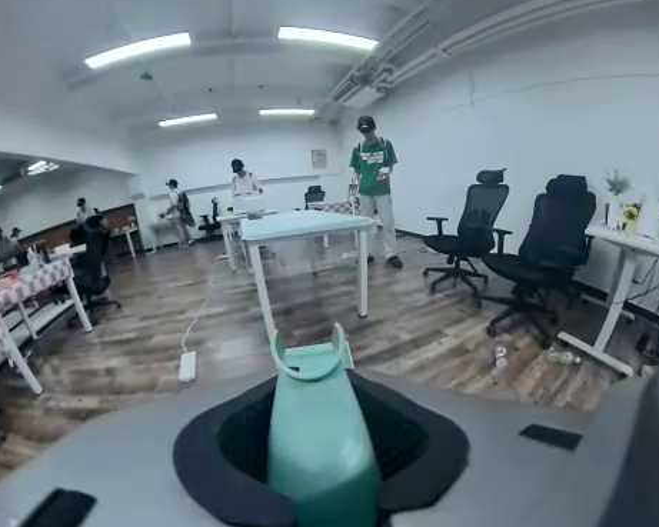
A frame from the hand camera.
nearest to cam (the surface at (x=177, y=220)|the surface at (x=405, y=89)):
The surface at (x=405, y=89)
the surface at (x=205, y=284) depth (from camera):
2.42 m
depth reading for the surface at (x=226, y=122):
4.68 m
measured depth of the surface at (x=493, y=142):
2.22 m
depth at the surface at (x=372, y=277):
2.36 m
